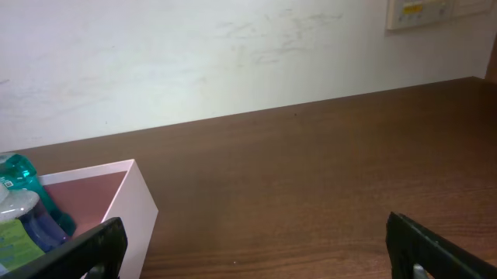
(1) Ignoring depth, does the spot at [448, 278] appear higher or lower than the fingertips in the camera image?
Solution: lower
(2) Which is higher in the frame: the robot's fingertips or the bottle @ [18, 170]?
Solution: the bottle @ [18, 170]
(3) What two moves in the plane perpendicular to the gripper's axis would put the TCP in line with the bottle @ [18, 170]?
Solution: 26.6cm to the left, 8.3cm down
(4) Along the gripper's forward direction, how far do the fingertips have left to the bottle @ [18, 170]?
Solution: 17.4cm
